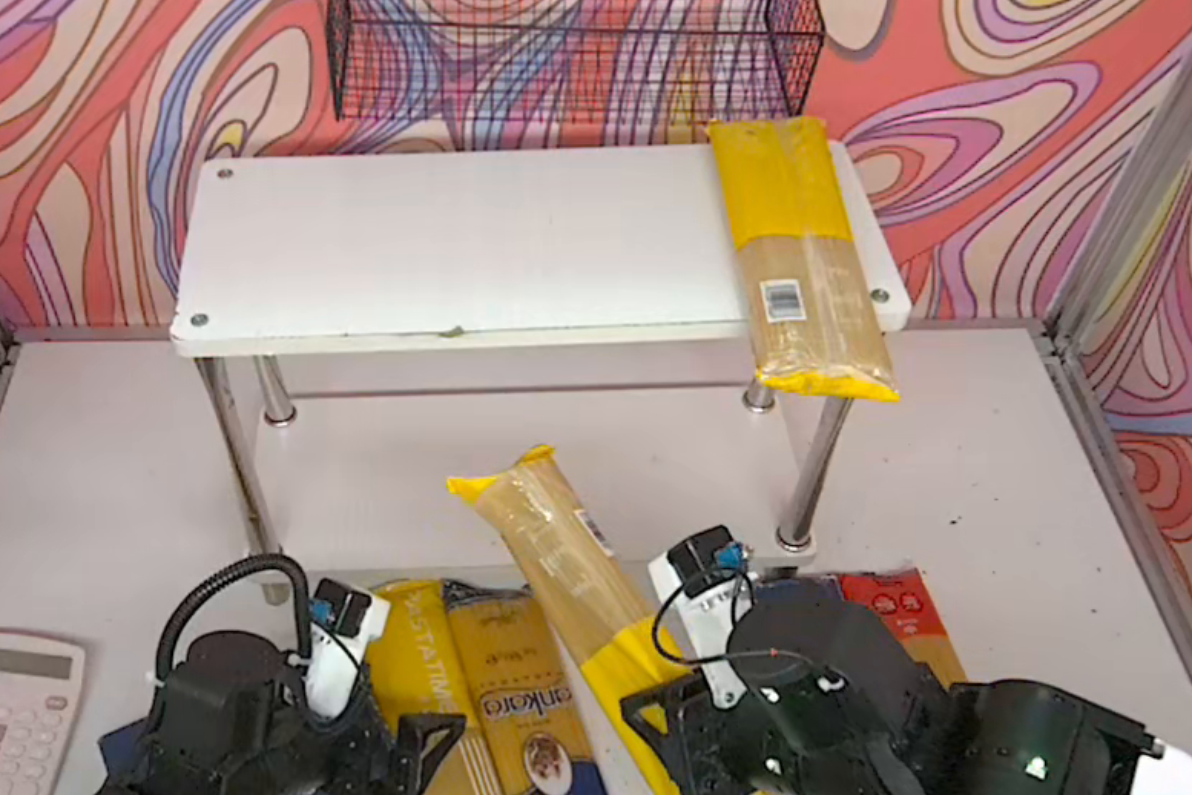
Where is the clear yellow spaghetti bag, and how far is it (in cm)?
(812, 310), 72.7 cm
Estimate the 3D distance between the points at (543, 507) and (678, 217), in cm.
25.0
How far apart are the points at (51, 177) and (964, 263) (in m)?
0.97
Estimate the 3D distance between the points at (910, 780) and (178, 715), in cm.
39.8
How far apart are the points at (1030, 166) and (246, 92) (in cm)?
78.5
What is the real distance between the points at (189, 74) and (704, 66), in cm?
48.1
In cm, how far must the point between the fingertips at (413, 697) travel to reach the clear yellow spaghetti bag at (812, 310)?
40.2
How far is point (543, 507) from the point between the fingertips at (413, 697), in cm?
20.7
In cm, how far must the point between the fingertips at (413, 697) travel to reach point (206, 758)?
22.2
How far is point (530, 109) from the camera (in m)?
1.10
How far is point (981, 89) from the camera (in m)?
1.07
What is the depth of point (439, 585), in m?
1.00
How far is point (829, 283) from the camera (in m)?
0.74
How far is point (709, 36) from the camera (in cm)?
103.5
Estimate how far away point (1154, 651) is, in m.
1.00
